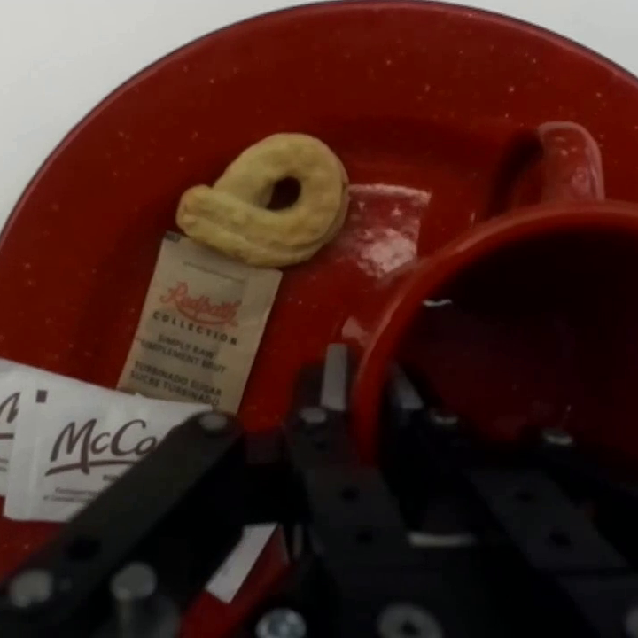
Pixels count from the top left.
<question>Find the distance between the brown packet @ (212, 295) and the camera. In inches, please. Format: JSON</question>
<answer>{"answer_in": 8.8}</answer>
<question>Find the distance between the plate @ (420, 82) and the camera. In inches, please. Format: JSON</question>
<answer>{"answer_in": 8.2}</answer>
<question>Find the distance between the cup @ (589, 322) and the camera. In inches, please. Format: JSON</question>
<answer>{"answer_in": 7.5}</answer>
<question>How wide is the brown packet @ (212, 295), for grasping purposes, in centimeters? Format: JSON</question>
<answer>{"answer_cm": 4.1}</answer>
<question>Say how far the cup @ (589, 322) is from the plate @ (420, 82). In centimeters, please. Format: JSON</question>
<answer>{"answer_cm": 9.0}</answer>
